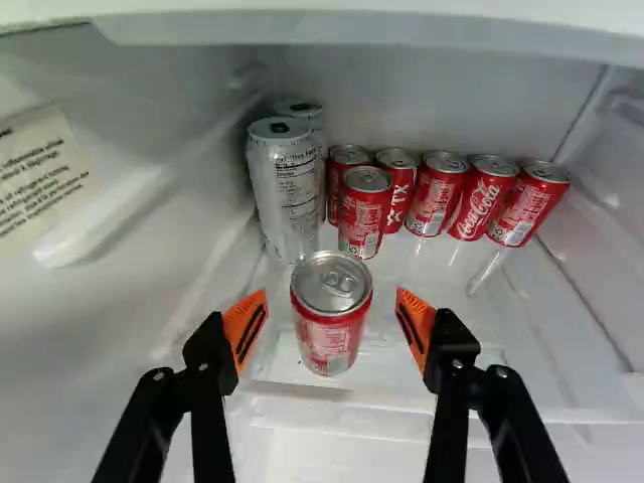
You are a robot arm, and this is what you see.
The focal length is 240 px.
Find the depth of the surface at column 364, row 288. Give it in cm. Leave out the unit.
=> 15.4
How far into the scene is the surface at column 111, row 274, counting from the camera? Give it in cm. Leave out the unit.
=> 11.4
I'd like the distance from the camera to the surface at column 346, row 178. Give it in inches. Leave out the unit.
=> 10.0
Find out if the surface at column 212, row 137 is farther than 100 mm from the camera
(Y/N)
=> Y.
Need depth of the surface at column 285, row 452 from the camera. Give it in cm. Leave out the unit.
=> 43.1
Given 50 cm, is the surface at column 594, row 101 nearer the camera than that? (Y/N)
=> Y.
